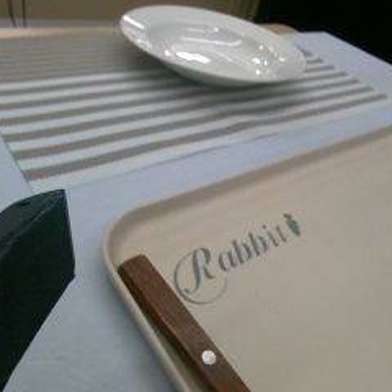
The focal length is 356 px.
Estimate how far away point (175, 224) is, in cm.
21.8
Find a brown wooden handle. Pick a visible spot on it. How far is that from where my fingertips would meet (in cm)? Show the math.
Where the fingertips would meet: at (241, 202), depth ≈ 11.2 cm
Brown wooden handle: at (178, 322), depth ≈ 15.9 cm
Ahead = object depth - fingertip depth = 15.9 - 11.2 = 4.7 cm
Right of the fingertips ≈ -2.4 cm
Down from the fingertips ≈ 5.5 cm
Distance = √(ahead² + right² + down²) = √(4.7² + (-2.4)² + 5.5²) = 7.6 cm
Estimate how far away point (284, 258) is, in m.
0.216
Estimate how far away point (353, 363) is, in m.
0.175
